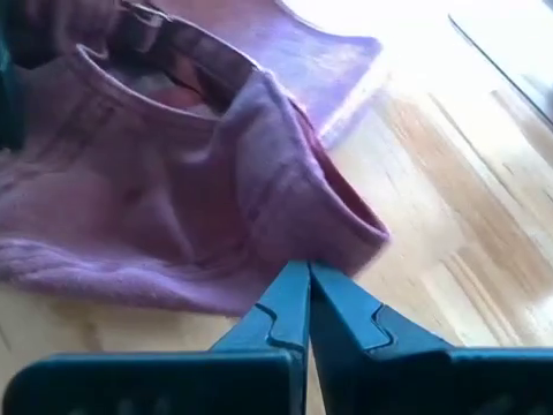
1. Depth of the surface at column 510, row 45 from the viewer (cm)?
30.3 centimetres, roughly.
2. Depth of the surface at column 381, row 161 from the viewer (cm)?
21.8 centimetres, roughly.
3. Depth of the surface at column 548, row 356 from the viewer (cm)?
3.5 centimetres, roughly.
